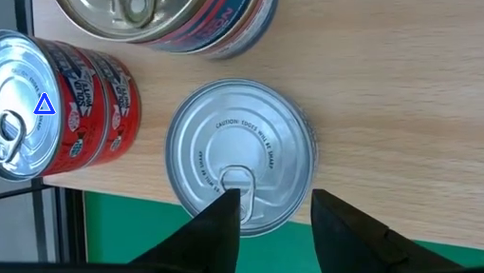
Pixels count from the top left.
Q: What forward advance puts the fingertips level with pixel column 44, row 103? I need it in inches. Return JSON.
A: {"answer_in": 2.6}
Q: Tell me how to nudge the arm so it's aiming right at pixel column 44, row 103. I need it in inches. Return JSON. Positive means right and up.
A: {"right_in": -4.8, "up_in": 0.9}
